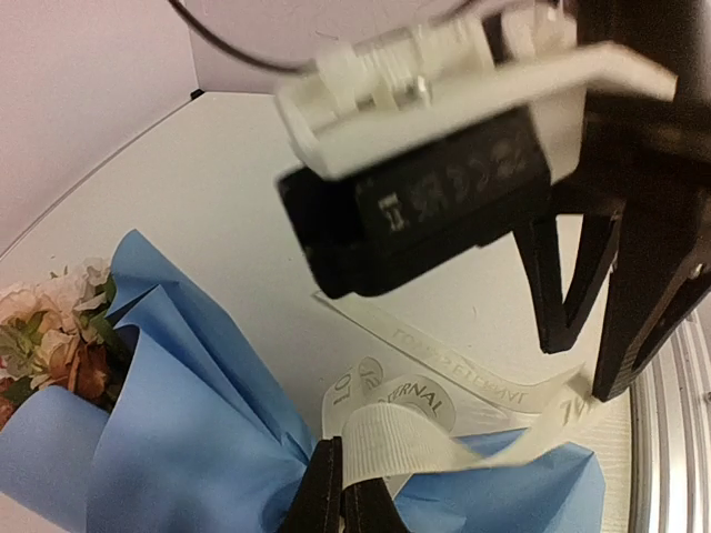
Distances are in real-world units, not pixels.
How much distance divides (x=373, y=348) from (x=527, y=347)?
0.412 ft

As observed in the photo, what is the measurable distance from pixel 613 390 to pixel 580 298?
0.049 meters

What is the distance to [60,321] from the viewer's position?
0.229 metres

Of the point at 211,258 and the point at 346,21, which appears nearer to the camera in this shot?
the point at 211,258

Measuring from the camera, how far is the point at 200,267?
0.347 metres

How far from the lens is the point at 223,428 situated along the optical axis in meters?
0.125

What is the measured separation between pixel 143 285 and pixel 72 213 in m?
0.338

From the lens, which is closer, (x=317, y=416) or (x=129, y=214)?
(x=317, y=416)

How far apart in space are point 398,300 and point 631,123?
25.7 cm

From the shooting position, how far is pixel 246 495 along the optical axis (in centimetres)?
12.7

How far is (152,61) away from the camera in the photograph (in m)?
0.585

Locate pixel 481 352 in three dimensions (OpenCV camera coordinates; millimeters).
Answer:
(105, 72, 276)

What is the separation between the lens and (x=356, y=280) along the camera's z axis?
0.062 meters

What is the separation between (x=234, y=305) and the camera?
31.3 cm

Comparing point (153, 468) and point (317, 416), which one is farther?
point (317, 416)

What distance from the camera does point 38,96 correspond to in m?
0.387

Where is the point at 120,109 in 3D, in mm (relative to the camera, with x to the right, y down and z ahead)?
(-399, -266, 553)

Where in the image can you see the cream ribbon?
[413,429]
